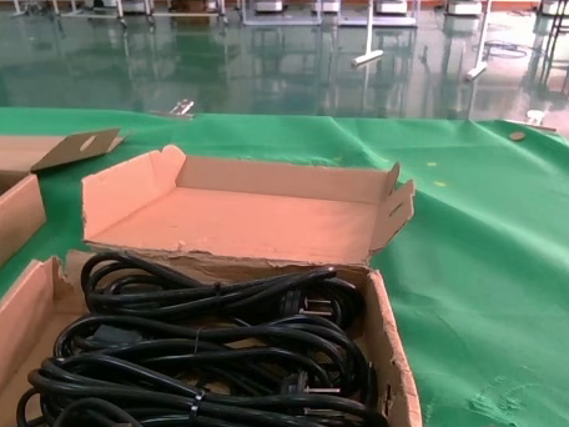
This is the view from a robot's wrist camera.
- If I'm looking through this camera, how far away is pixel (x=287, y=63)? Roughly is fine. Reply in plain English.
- From where the picture was taken, pixel (x=287, y=63) is about 3.75 metres away.
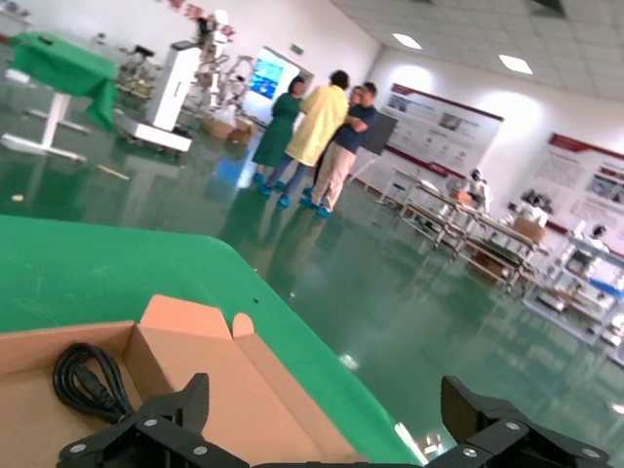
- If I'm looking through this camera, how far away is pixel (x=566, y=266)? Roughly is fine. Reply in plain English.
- From where the picture was taken, pixel (x=566, y=266) is about 4.20 metres away.
